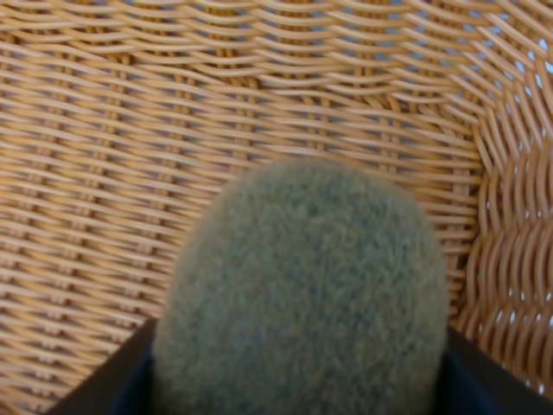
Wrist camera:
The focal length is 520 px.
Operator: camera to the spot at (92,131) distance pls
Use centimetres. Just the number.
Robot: 19.0
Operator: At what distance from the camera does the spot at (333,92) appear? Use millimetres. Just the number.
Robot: 184
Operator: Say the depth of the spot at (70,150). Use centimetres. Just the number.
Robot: 19.0
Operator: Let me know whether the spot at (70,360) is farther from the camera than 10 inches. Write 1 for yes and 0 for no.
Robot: 0
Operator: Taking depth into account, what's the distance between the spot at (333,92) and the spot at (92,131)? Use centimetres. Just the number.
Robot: 8.7
